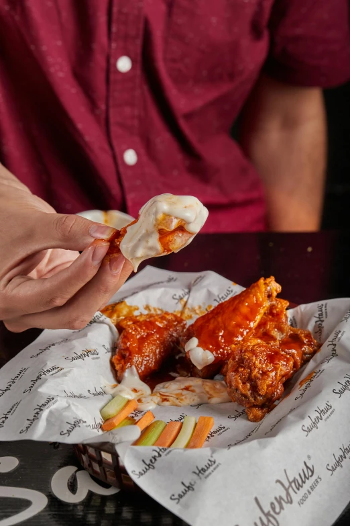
> Please estimate the real-world length of the chicken wing at pixel 227,327, taking its longest visible dimension.
Options: 20 centimeters | 10 centimeters
10 centimeters
> Which one is more distant from the lens: the chicken wing at pixel 227,327 or the celery stick at pixel 151,433?
Options: the chicken wing | the celery stick
the chicken wing
